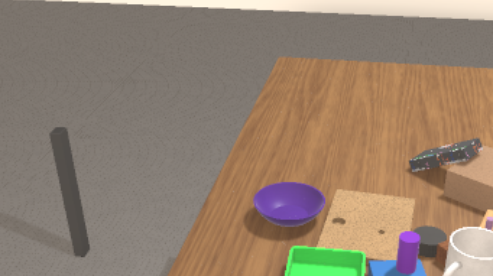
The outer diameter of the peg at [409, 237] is 2.9cm.
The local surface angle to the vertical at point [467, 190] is 0 deg.
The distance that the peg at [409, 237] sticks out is 5.5cm.
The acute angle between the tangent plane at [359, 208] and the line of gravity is 90 deg.
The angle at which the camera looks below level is 26 deg.
